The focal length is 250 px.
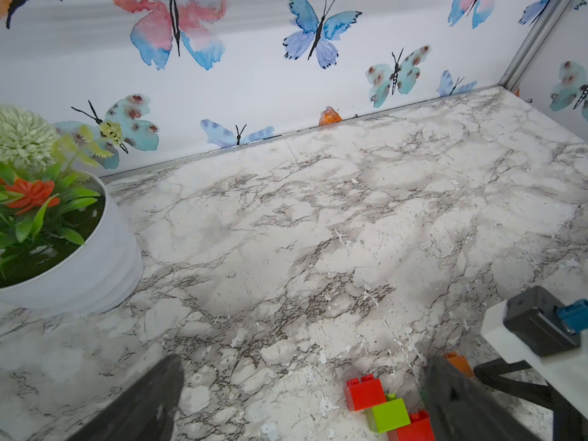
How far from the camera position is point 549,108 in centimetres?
58.8

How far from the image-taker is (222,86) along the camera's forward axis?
0.420m

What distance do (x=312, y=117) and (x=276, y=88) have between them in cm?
10.2

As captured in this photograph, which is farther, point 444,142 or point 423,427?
point 444,142

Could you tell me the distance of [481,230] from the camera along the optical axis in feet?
1.225

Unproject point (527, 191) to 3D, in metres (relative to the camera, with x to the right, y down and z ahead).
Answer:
(0.411, -0.048, 0.422)

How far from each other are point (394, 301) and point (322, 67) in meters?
0.396

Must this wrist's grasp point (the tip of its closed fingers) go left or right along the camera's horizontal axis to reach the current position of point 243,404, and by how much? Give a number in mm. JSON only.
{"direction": "left", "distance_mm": 55}

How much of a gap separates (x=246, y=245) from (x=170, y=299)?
11.3cm

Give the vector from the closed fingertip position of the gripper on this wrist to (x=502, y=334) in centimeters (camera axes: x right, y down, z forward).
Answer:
(13.9, 2.1, 6.8)

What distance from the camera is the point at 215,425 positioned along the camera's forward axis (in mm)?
244

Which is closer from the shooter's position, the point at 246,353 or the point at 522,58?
the point at 246,353

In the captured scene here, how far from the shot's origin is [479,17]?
1.638 feet

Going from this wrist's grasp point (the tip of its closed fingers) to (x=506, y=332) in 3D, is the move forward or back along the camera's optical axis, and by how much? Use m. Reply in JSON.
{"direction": "forward", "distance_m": 0.067}

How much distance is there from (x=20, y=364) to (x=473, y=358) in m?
0.502

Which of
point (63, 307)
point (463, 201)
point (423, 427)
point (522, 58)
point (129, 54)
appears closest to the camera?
point (423, 427)

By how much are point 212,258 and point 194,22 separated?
0.306m

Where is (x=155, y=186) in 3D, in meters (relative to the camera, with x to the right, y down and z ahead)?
(-0.227, -0.052, 0.414)

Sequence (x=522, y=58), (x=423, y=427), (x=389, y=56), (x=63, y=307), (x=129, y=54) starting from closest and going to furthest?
1. (x=423, y=427)
2. (x=63, y=307)
3. (x=129, y=54)
4. (x=389, y=56)
5. (x=522, y=58)

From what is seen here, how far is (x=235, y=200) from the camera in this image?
15.72 inches

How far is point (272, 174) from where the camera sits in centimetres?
43.4

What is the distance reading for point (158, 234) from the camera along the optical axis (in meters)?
0.363

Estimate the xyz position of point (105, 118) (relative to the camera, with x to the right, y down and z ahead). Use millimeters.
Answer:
(-291, -148, 395)

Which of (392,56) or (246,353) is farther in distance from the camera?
(392,56)

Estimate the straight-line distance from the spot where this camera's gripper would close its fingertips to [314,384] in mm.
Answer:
204

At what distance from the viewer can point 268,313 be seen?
303 millimetres

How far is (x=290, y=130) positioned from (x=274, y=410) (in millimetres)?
453
